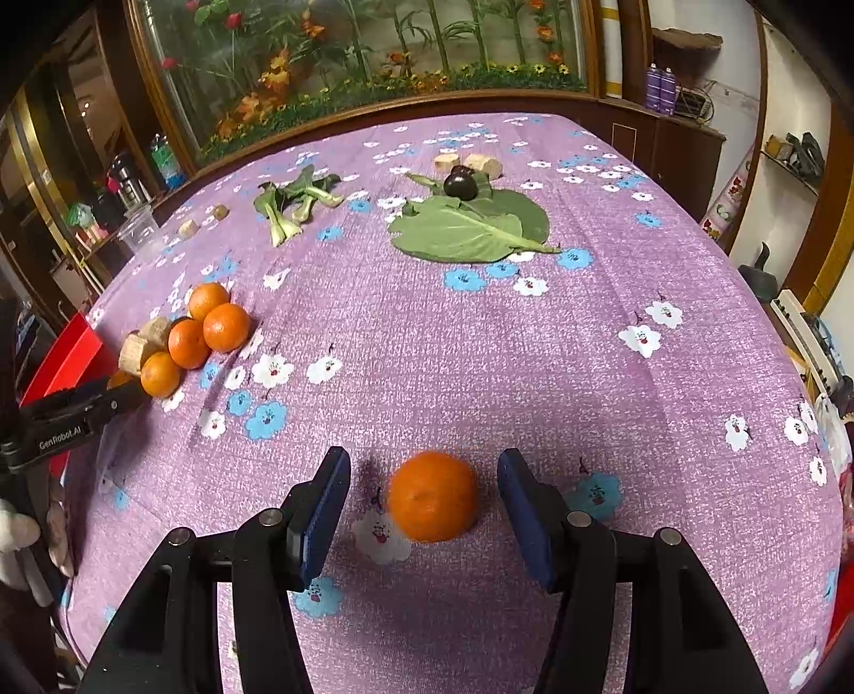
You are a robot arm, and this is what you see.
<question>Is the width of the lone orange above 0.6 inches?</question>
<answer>Yes.</answer>
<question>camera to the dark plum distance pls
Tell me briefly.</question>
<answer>Approximately 9.8 inches.</answer>
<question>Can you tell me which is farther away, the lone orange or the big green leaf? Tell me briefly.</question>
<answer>The big green leaf is the more distant one.</answer>
